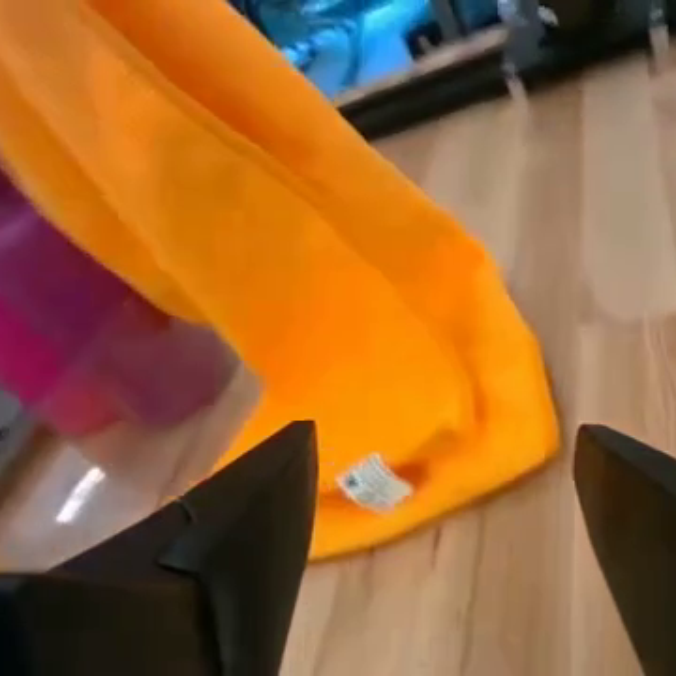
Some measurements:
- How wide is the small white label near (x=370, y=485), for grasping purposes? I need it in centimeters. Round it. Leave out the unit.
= 2
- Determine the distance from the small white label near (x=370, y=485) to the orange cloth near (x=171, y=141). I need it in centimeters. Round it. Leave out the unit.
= 14
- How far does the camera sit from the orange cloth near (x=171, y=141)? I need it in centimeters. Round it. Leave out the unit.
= 21
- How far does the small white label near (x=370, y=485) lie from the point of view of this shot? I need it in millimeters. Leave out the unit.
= 228
